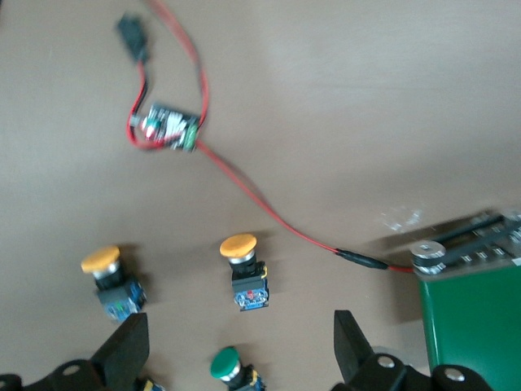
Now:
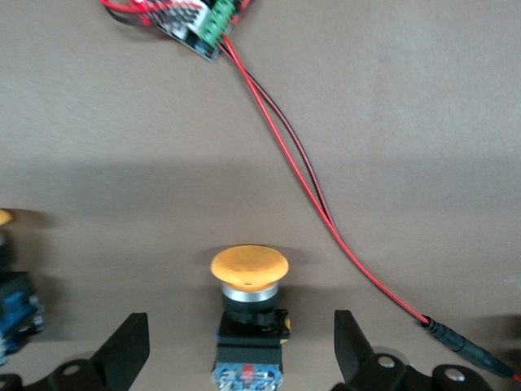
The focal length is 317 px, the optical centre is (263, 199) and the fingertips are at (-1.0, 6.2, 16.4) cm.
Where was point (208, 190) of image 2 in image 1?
[208, 213]
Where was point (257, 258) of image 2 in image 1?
[240, 241]
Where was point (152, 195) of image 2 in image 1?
[181, 222]
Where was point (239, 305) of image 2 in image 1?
[236, 265]
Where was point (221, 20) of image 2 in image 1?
[192, 135]
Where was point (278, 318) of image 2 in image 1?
[259, 266]
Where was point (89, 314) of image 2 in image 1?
[168, 286]
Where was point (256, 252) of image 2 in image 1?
[239, 238]
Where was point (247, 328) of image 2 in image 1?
[243, 275]
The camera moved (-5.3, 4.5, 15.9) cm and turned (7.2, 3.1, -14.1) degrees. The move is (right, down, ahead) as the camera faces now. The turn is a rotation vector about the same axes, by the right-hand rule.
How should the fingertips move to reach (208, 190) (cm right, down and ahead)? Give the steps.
Same point in image 1: (208, 213)
Lens distortion: small
Without the rotation = (208, 213) rotated by (-7.2, -3.1, 14.1) degrees = (183, 237)
Shift in y = 237 - 190 = 47 px
Pixels from centre = 237 - 199 = 38 px
Depth = (focal length * move down - pixels from centre * move ahead) / shift = (317 * 4.5 - 38 * 15.9) / 47 = (1426.5 - 604.2) / 47 = 822.3 / 47 = 17.5 cm
Right of the camera = (x - centre x) * depth / focal length = (208 - 263) * 17.5 / 317 = -3.0 cm
Down from the camera = (y - centre y) * depth / focal length = (190 - 199) * 17.5 / 317 = -0.5 cm
From the fingertips = (right, down, depth) - fingertips = (-3.0, -0.5, 17.5) - (-1.0, 6.2, 16.4) = (-2.0, -6.7, 1.1) cm
Between the fingers? no
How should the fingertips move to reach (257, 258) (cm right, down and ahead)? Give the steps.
Same point in image 1: (240, 241)
Lens distortion: small
Without the rotation = (240, 241) rotated by (-7.2, -3.1, 14.1) degrees = (207, 273)
Shift in x = 207 - 257 = -50 px
Pixels from centre = 207 - 263 = -56 px
Depth = (focal length * move right - pixels from centre * move ahead) / shift = (317 * (-5.3) - (-56) * 15.9) / (-50) = (-1680.1 - (-890.4)) / (-50) = -789.7 / (-50) = 15.8 cm
Right of the camera = (x - centre x) * depth / focal length = (257 - 263) * 15.8 / 317 = -0.3 cm
Down from the camera = (y - centre y) * depth / focal length = (258 - 199) * 15.8 / 317 = 2.9 cm
From the fingertips = (right, down, depth) - fingertips = (-0.3, 2.9, 15.8) - (-1.0, 6.2, 16.4) = (0.7, -3.3, -0.6) cm
Between the fingers? no
